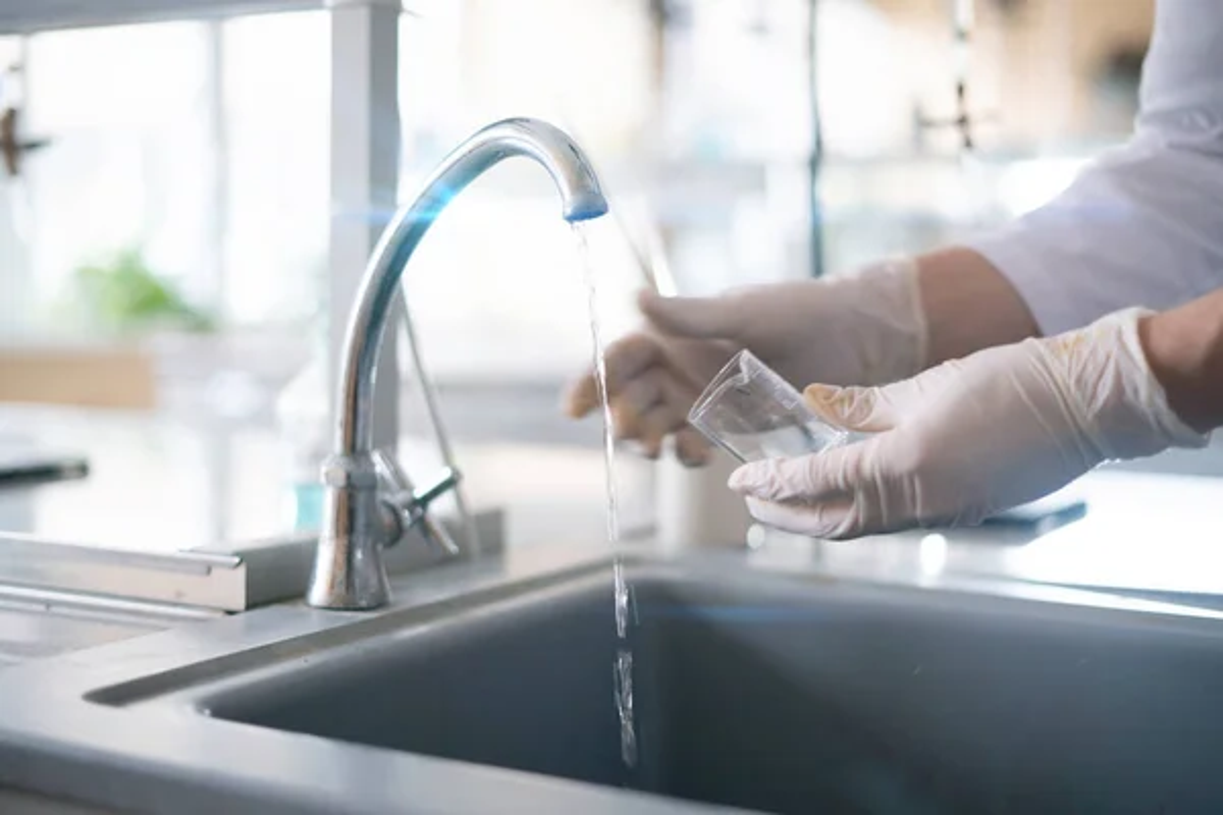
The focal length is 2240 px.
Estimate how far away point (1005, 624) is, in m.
1.165
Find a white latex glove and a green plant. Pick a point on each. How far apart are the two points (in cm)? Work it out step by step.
White latex glove: pixel (971, 437), depth ≈ 103.0 cm
Green plant: pixel (133, 296), depth ≈ 388.5 cm
Gap in the image plane ≈ 101.7 cm
Depth gap = 388.5 − 103.0 = 285.5 cm
Straight-line distance = √(gap in the image plane² + depth gap²) = √(101.7² + 285.5²) = 303.1 cm
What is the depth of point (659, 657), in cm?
123.3
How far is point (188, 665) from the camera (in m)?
0.997
